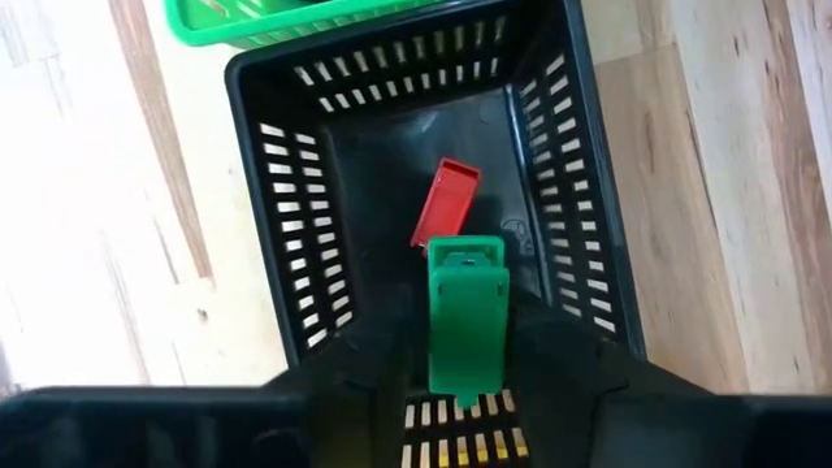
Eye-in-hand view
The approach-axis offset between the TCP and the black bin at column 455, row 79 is 8.5 centimeters.
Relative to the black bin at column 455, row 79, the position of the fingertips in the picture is lower.
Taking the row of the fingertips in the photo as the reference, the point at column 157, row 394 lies below it.
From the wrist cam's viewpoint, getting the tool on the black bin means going up.
